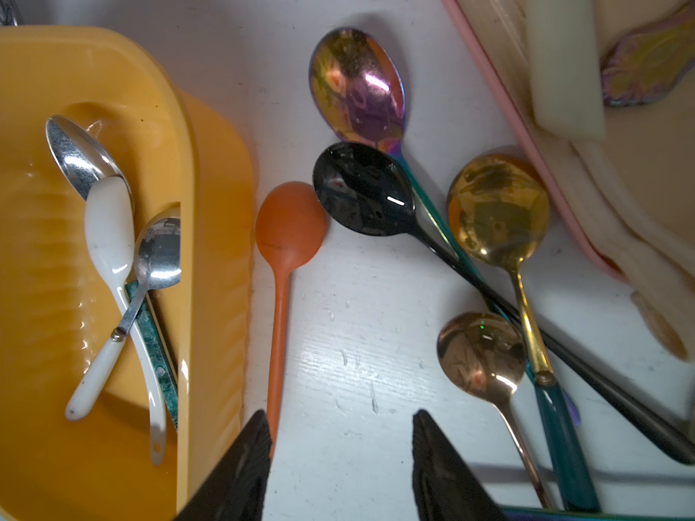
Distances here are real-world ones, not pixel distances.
direct distance point [674, 61]–point [606, 284] = 8.3cm
viewer distance to point [411, 466] = 17.2cm
depth reading for point [237, 291] = 15.6cm
point [674, 61] z-depth = 11.5cm
depth reading for point [597, 357] = 14.3cm
point [606, 284] z-depth = 13.8cm
point [534, 219] observed depth = 12.5cm
